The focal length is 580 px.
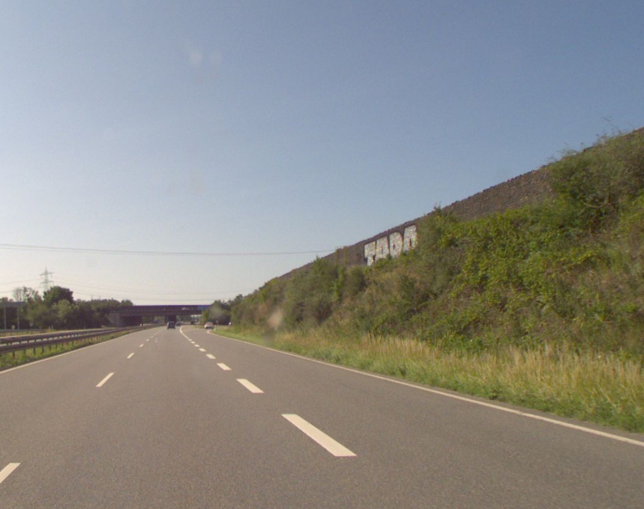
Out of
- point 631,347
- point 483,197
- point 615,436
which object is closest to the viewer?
point 615,436

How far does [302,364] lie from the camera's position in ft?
66.6

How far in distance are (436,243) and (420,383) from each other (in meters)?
12.8

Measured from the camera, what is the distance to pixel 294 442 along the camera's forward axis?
731 cm

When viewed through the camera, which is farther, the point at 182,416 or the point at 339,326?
the point at 339,326

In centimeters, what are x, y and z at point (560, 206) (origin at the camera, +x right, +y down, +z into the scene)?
(703, -133, 2166)

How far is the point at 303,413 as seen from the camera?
9.52m

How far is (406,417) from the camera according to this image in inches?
375

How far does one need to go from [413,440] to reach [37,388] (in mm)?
8730

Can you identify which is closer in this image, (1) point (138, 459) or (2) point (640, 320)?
(1) point (138, 459)

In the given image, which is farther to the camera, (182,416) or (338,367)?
(338,367)

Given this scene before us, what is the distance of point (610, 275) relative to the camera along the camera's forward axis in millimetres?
18146

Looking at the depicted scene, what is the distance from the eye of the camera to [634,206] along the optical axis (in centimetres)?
2003

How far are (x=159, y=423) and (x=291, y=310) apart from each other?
38399 millimetres

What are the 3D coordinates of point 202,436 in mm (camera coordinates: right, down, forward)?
(-1560, 2346, 7364)

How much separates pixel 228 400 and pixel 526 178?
20.2 m

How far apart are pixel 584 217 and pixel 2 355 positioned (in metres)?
20.4

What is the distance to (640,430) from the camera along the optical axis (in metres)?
9.00

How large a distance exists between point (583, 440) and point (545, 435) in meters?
0.41

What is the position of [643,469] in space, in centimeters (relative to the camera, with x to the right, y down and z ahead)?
(303, 215, 673)

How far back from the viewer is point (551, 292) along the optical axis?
19.0m

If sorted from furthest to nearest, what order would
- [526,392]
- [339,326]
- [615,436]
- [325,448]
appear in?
[339,326] > [526,392] > [615,436] > [325,448]

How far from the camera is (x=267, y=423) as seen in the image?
8497 millimetres
